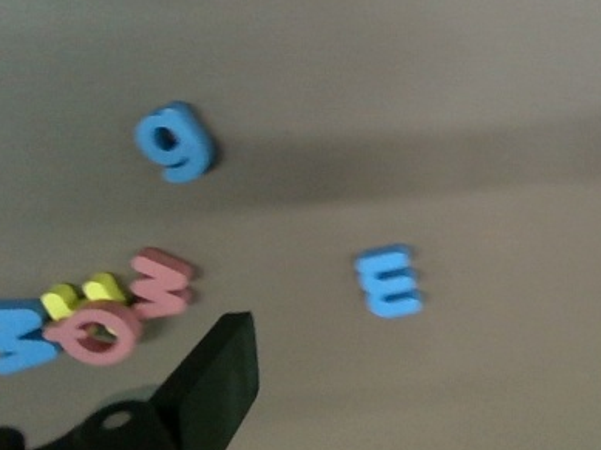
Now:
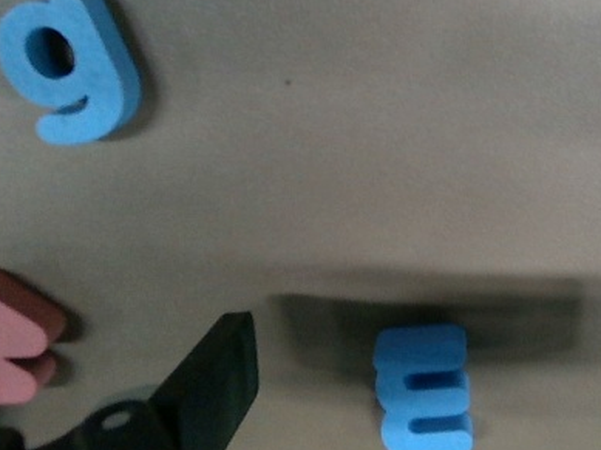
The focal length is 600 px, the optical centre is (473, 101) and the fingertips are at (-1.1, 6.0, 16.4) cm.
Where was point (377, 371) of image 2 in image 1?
[360, 273]
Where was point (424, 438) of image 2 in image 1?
[391, 304]
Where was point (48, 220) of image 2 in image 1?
[174, 219]
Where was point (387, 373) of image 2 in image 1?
[365, 273]
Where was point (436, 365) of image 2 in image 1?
[392, 266]
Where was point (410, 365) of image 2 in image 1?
[377, 267]
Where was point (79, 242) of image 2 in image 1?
[192, 228]
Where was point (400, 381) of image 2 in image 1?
[373, 276]
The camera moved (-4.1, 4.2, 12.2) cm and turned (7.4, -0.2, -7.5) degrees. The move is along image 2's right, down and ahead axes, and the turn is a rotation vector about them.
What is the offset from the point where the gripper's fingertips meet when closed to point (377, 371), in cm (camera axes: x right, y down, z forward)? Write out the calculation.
Same point in image 1: (360, 273)
Lens distortion: small
Without the rotation = (360, 273) rotated by (-7.4, 0.2, 7.5) degrees = (329, 343)
Parallax in x = 329 - 377 = -48 px
Pixels from centre = 329 - 473 = -144 px
Depth = (focal length × move right - pixels from centre × move ahead) / parallax = (600 × (-4.1) - (-144) × 12.2) / (-48) = (-2460 - (-1756.8)) / (-48) = -703.2 / (-48) = 14.7 cm
Right of the camera = (x - centre x) × depth / focal length = (377 - 473) × 14.7 / 600 = -2.4 cm
Down from the camera = (y - centre y) × depth / focal length = (371 - 101) × 14.7 / 600 = 6.6 cm
From the fingertips = (right, down, depth) - fingertips = (-2.4, 6.6, 14.7) - (-1.1, 6.0, 16.4) = (-1.3, 0.6, -1.7) cm
Would closing now pinch that exact spot? yes
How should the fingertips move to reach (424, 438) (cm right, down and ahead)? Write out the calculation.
Same point in image 1: (391, 304)
Lens distortion: small
Without the rotation = (391, 304) rotated by (-7.4, 0.2, 7.5) degrees = (356, 381)
Parallax in x = 356 - 424 = -68 px
Pixels from centre = 356 - 473 = -117 px
Depth = (focal length × move right - pixels from centre × move ahead) / parallax = (600 × (-4.1) - (-117) × 12.2) / (-68) = (-2460 - (-1427.4)) / (-68) = -1032.6 / (-68) = 15.2 cm
Right of the camera = (x - centre x) × depth / focal length = (424 - 473) × 15.2 / 600 = -1.2 cm
Down from the camera = (y - centre y) × depth / focal length = (438 - 101) × 15.2 / 600 = 8.5 cm
From the fingertips = (right, down, depth) - fingertips = (-1.2, 8.5, 15.2) - (-1.1, 6.0, 16.4) = (-0.1, 2.5, -1.2) cm
Would closing now pinch that exact spot? no
